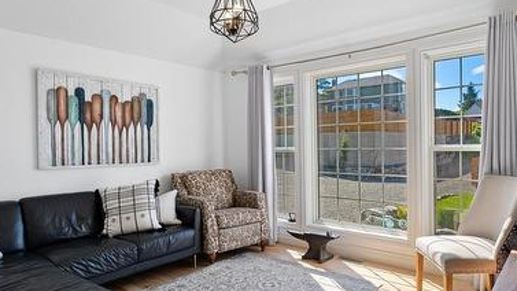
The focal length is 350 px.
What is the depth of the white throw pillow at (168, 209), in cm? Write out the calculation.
Edges: (166, 191), (170, 225)
True size: about 33.8 cm
Size in pixels = sqrt((170 - 166)^2 + (225 - 191)^2) = 34 px
Depth = focal length * true size / size in pixels = 350 * 33.8 / 34 = 347.9 cm
